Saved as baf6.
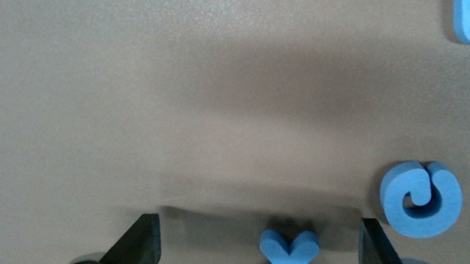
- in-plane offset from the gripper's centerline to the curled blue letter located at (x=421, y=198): Right 2.7 in and up 1.0 in
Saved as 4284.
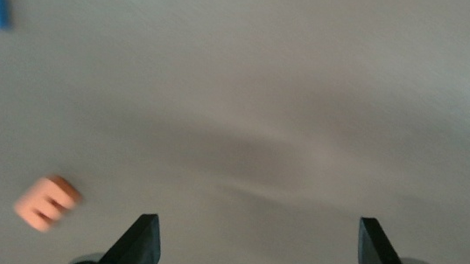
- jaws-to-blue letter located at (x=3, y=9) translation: Left 5.8 in, up 4.5 in and forward 1.5 in
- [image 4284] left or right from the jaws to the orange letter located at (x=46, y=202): Left
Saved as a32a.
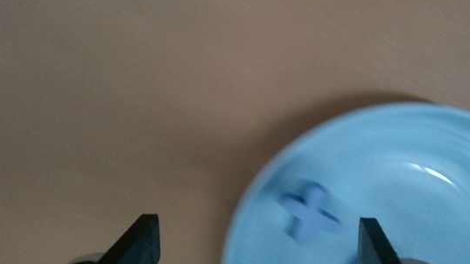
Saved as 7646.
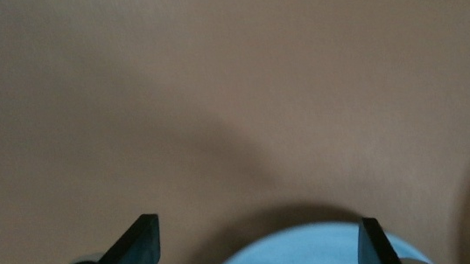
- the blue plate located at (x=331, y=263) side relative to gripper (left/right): Right
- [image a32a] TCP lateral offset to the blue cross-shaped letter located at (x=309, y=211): Right 1.1 in
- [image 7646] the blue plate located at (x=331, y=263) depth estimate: 9.0 in
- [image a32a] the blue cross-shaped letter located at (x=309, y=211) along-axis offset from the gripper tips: 1.5 in
